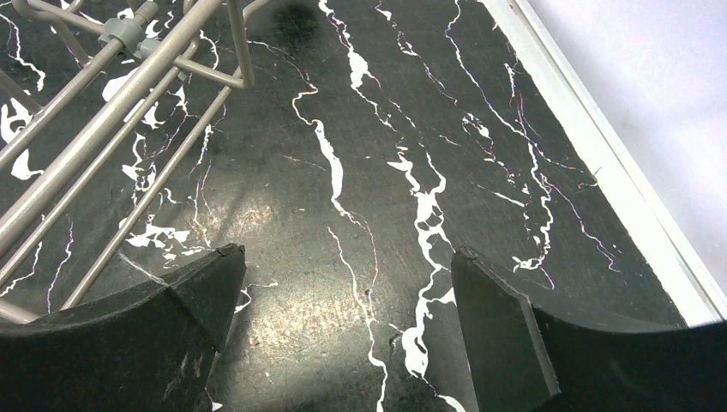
- spatial distance the spot at pixel x=501, y=285 to the spot at pixel x=154, y=226 (inches): 6.0
- spatial distance the spot at pixel x=607, y=39 to the spot at pixel x=305, y=211 (inches): 9.7
- spatial distance the spot at pixel x=301, y=233 to the spot at pixel x=341, y=336 (inches): 2.0
- depth at the spot at pixel x=339, y=236 (inches): 7.2
- foreground pick, the spot at pixel x=607, y=39 vs the spot at pixel x=501, y=285: spot at pixel x=501, y=285
- range to the spot at pixel x=305, y=211 (inches): 7.3
